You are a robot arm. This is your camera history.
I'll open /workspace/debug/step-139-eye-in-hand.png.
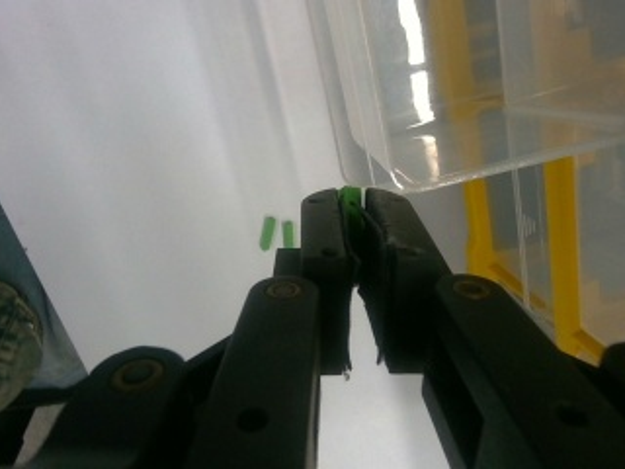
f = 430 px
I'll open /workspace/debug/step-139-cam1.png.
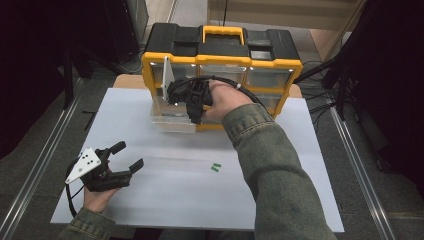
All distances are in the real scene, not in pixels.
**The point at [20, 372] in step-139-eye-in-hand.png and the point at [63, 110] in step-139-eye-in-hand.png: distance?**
30.8 centimeters

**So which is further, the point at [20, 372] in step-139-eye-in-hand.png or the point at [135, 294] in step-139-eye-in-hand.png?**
the point at [20, 372] in step-139-eye-in-hand.png

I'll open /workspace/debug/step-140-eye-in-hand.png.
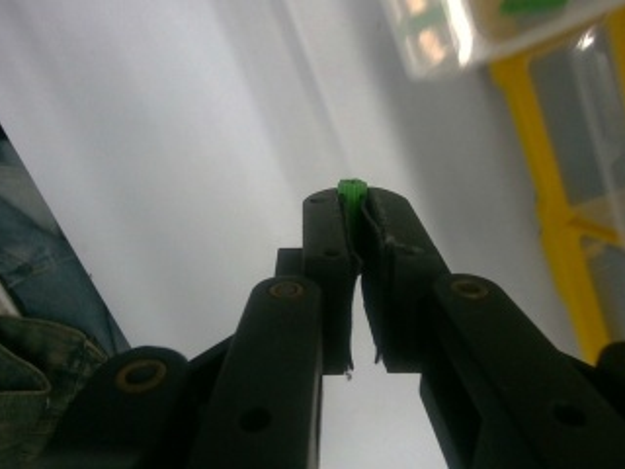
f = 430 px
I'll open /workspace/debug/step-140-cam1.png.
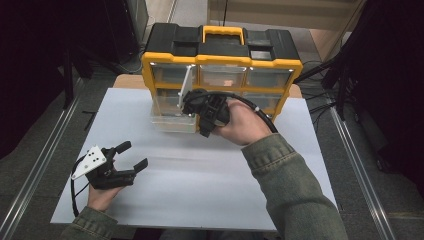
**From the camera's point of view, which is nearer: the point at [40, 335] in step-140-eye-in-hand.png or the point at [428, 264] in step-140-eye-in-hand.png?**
the point at [428, 264] in step-140-eye-in-hand.png

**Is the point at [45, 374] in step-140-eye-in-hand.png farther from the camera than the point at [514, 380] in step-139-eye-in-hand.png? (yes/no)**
yes

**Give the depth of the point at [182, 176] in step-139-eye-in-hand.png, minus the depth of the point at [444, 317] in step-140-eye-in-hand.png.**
23.0 centimeters

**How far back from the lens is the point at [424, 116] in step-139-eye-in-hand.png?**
29.9 centimeters

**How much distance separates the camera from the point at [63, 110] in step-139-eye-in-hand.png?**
28.0 centimeters

